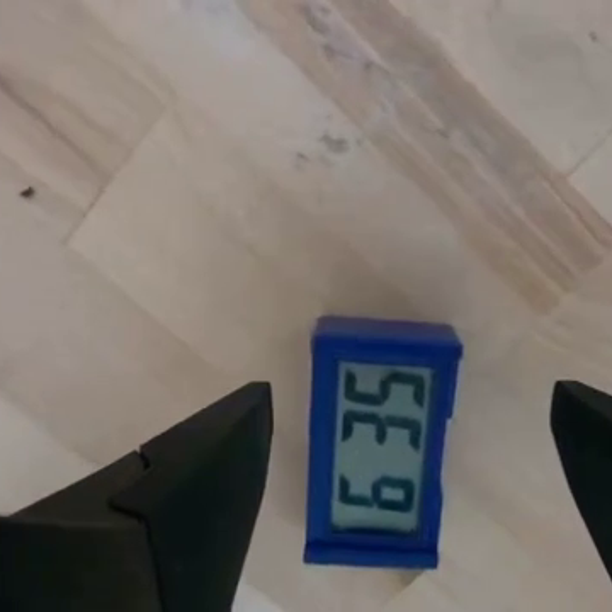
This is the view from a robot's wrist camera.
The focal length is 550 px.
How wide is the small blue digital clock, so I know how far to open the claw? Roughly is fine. Around 0.03 metres, I'd say.
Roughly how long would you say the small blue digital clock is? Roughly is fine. About 0.06 metres.
